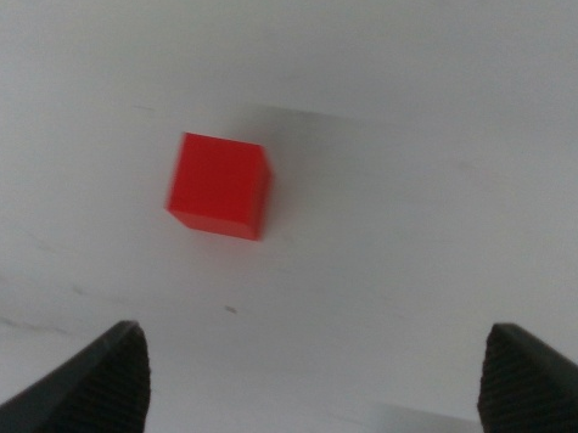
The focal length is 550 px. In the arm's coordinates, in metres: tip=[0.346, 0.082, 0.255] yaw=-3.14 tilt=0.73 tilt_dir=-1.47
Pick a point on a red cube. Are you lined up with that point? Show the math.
Red cube: pixel (219, 187)
Spot straight below the gripper: (331, 411)
Offset right in the image ≈ -0.062 m
Offset up in the image ≈ 0.122 m
Image right, in the arm's axes = (cos(yaw), sin(yaw)) = (cos(-3.14), sin(-3.14)) = (-1.000, -0.002)
Image up, in the arm's axes = (-sin(yaw), cos(yaw)) = (0.002, -1.000)
Move = offset right × image right + offset up × image up = -0.062 × (-1.000, -0.002) + 0.122 × (0.002, -1.000) = (0.062, -0.122) m
Goal = tip + move = (0.346, 0.082) + (0.062, -0.122) = (0.408, -0.040) m
Length of the move = √(0.062² + (-0.122)²) = 0.137 m
Lined up (within 0.02 m)? 0.137 ≥ 0.02, so no
